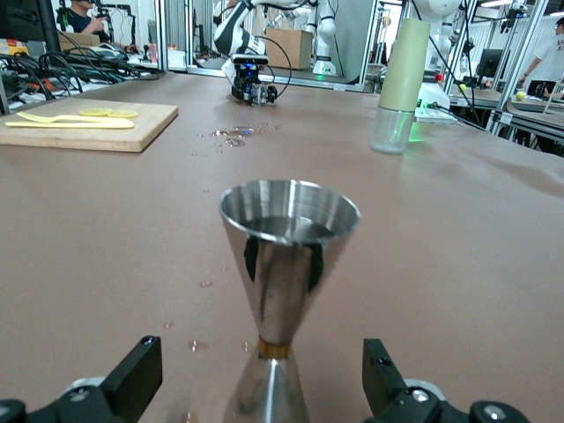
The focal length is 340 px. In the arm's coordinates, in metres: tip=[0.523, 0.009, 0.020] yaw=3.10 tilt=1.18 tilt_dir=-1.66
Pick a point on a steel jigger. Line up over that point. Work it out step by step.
Steel jigger: pixel (286, 282)
Going straight down, the gripper lands at: (263, 344)
Gap right in the picture ≈ 0.008 m
Gap up in the picture ≈ -0.014 m (measured in the arm's xy plane; from this camera angle, the point appears above the landing spot)
Picture right, in the arm's axes = (cos(yaw), sin(yaw)) = (cos(3.10), sin(3.10)) = (-0.999, 0.042)
Picture up, in the arm's axes = (-sin(yaw), cos(yaw)) = (-0.042, -0.999)
Move = gap right * picture right + gap up * picture up = 0.008 * (-0.999, 0.042) + (-0.014) * (-0.042, -0.999) = (-0.007, 0.014) m
Target = tip + move = (0.523, 0.009) + (-0.007, 0.014) = (0.516, 0.023) m
Length of the move = sqrt((-0.007)^2 + 0.014^2) = 0.016 m
Lined up to begin with (within 0.02 m)? 0.016 < 0.02, so yes
